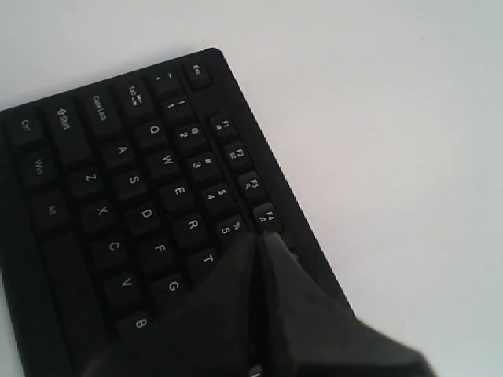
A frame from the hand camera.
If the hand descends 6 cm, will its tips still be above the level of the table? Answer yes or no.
yes
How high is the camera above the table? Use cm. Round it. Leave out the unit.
21
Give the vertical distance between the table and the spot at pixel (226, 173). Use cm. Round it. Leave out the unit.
2
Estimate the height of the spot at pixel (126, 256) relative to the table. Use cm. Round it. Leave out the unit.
2
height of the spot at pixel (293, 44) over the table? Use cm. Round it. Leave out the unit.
0
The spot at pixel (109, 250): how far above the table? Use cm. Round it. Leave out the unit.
2
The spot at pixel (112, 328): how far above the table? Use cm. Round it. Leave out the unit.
2
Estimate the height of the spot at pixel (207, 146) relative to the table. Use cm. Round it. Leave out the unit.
2
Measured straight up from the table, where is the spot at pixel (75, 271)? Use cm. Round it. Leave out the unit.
2
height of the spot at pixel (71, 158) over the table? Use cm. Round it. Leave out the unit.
2
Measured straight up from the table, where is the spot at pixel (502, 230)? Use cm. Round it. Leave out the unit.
0
